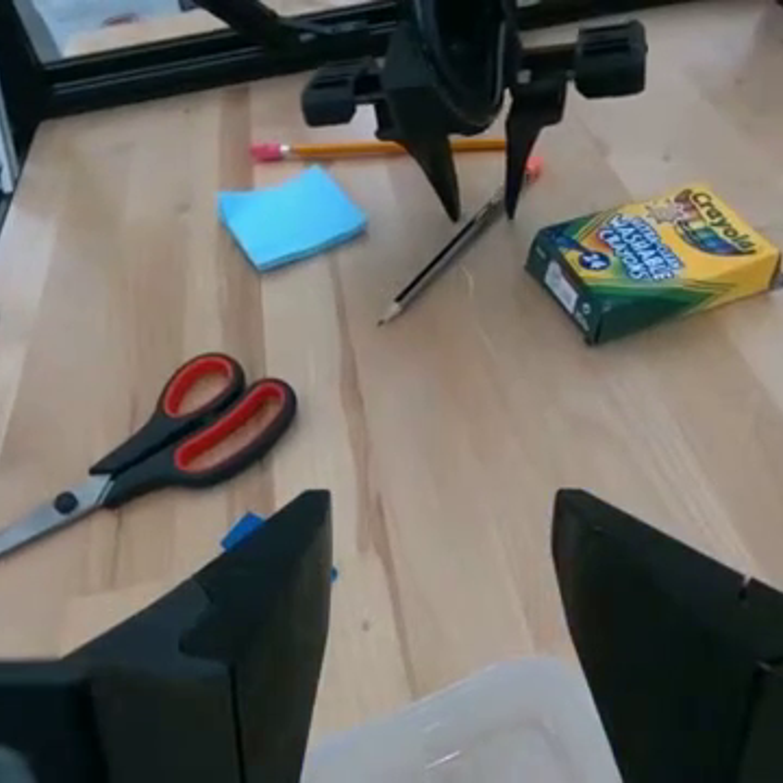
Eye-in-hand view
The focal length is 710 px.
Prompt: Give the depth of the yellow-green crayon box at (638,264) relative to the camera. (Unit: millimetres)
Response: 357

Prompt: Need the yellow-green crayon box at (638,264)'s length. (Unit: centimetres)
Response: 10.6

